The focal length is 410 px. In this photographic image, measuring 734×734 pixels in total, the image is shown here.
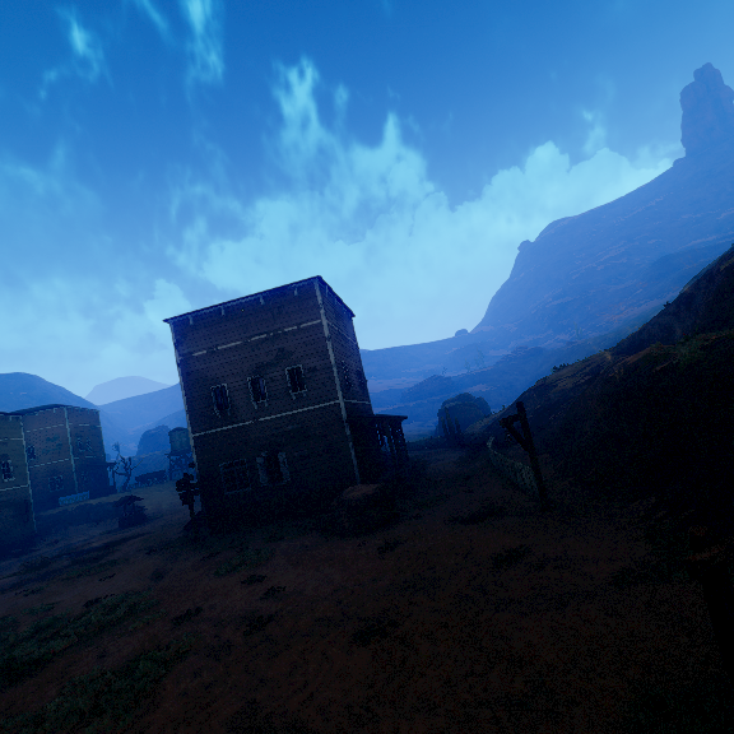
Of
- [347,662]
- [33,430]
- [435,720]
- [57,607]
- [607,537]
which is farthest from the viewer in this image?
[33,430]

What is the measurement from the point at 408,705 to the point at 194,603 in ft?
25.5

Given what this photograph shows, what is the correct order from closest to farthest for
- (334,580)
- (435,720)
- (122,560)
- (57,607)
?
(435,720), (334,580), (57,607), (122,560)

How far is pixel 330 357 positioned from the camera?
19543mm

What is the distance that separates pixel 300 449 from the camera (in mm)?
19361

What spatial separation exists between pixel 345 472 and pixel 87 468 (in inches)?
1772

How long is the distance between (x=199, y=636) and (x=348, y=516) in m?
6.36

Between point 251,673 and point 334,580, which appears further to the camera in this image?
point 334,580

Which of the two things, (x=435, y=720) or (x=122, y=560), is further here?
(x=122, y=560)

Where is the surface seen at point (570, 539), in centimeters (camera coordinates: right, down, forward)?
(438, 374, 863)

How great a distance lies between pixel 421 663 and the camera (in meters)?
5.86

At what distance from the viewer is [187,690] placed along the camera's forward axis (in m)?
6.54

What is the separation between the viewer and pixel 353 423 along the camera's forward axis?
20.3m

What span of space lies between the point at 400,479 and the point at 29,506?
34.4 metres

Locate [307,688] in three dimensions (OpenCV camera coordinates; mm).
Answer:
(-872, 4742, 5817)

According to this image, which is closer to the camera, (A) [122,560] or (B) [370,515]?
(B) [370,515]

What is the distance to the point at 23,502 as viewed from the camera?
110 ft

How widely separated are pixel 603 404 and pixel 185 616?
45.7 ft

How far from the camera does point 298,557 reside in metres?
12.5

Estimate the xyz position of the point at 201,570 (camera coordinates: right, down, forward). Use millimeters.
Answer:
(-5642, 6976, 13705)

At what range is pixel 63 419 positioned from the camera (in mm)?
46850

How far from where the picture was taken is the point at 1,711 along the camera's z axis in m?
7.24

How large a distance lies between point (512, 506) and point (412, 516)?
365 centimetres
